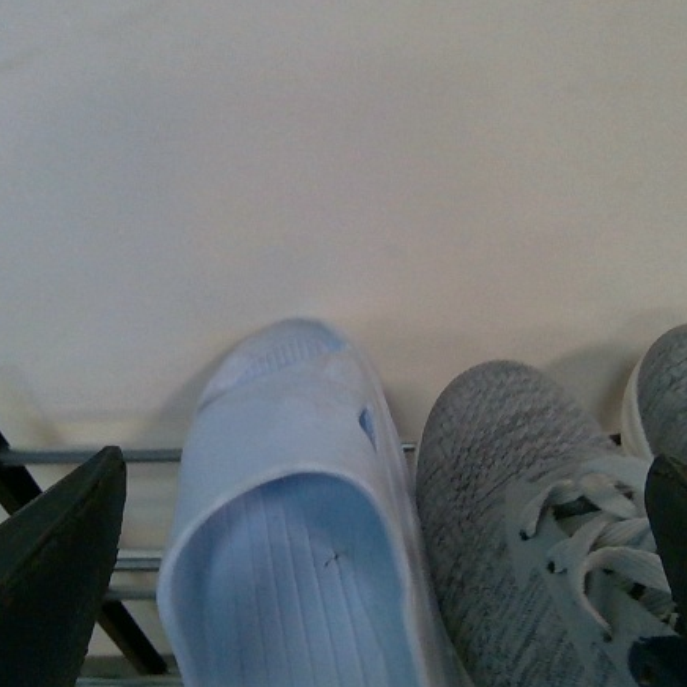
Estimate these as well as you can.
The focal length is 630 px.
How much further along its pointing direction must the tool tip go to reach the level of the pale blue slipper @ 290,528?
about 0.10 m
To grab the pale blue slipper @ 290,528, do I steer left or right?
left
